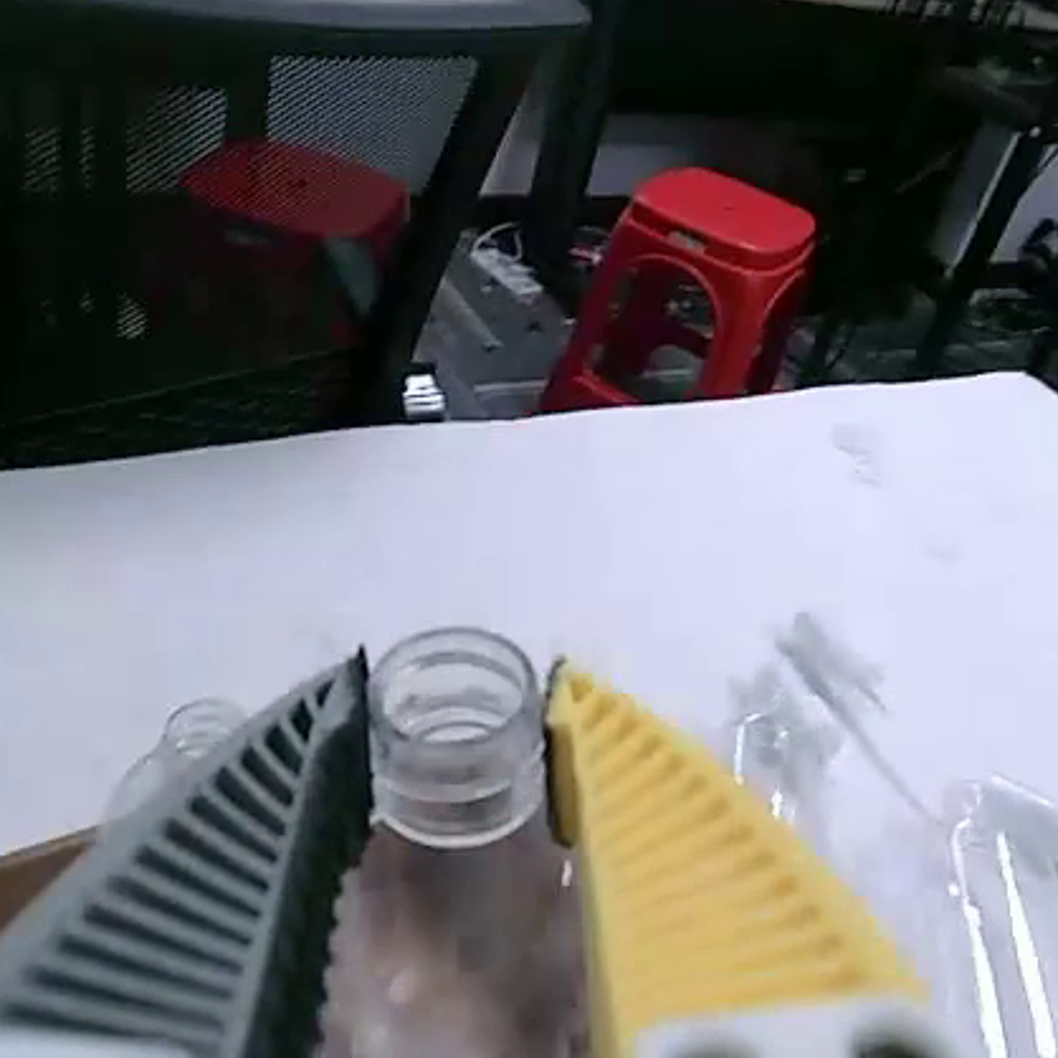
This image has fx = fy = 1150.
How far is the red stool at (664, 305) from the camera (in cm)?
188.1
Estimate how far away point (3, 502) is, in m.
0.423
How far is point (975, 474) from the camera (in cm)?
59.0
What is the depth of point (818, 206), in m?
2.444
